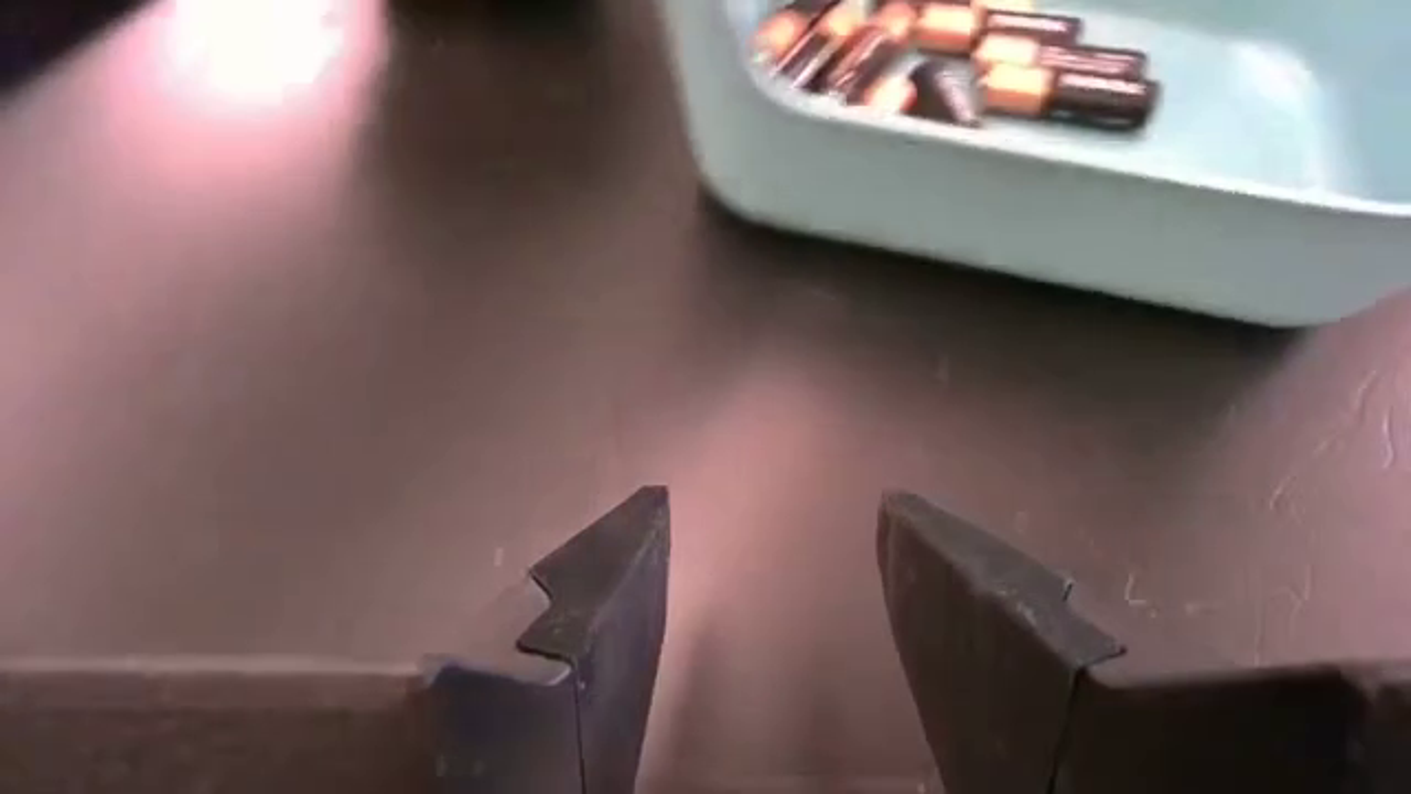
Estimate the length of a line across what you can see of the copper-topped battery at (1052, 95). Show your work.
Physical size: about 5.0 cm
Edges: (983, 87), (1154, 107)
Size in pixels = sqrt((1154 - 983)^2 + (107 - 87)^2) = 172 px
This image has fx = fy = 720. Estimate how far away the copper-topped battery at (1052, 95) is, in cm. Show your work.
Depth = focal length * physical size / size in pixels = 720 * 5.0 / 172 = 20.9 cm
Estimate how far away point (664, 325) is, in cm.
17.9
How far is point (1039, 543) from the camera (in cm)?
15.2
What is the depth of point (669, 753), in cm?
13.0
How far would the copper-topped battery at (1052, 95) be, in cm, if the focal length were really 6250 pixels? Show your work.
Depth = focal length * physical size / size in pixels = 6250 * 5.0 / 172 = 181.7 cm
